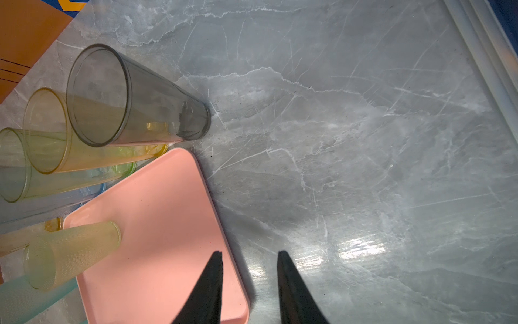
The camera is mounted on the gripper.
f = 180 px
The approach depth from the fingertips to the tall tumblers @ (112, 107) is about fourteen centimetres.
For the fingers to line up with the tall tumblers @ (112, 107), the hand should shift sixteen centimetres to the left.
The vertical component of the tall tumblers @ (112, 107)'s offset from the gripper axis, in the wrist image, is four centimetres up.
